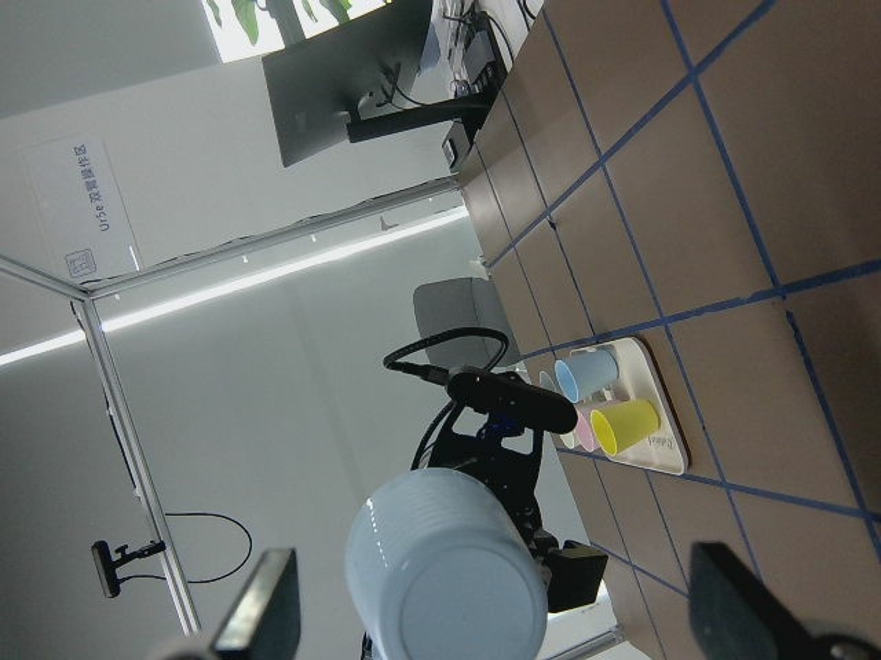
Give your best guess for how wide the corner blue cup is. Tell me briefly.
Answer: About 69 mm.
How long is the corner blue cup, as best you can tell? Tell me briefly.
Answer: I make the corner blue cup about 106 mm.
